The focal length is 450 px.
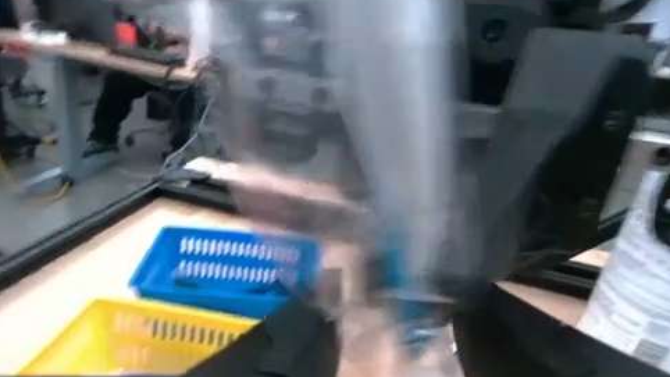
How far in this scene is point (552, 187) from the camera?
11.8 cm

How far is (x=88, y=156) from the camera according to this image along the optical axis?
2.721 meters

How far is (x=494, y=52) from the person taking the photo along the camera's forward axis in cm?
13.8

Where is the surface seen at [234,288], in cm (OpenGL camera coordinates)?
(-10.0, -10.0, -44.9)

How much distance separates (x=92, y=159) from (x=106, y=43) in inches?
33.52

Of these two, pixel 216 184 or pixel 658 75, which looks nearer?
pixel 658 75

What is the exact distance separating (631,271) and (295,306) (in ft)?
1.396

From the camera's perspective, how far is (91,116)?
109.82 inches

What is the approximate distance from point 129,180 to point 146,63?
99.4cm

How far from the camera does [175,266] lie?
0.448m

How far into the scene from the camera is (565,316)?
50.6 centimetres

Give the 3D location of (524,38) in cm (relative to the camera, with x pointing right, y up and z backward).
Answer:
(5.7, 4.5, -13.4)

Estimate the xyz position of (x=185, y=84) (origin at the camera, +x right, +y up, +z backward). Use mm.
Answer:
(-628, 437, -1956)

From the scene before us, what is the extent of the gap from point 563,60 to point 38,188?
2.863 meters

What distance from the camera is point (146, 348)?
0.343 m

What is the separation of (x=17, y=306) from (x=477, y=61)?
42.8cm

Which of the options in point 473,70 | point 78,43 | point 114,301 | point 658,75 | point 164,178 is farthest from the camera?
point 78,43

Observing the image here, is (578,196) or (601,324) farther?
(601,324)

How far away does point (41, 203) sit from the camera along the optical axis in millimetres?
2303

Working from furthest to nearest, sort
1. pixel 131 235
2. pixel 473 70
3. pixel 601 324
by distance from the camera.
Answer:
pixel 131 235 → pixel 601 324 → pixel 473 70

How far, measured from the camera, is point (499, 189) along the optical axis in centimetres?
8.6

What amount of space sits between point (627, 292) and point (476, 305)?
40.7 centimetres

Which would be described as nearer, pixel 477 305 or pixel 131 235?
pixel 477 305
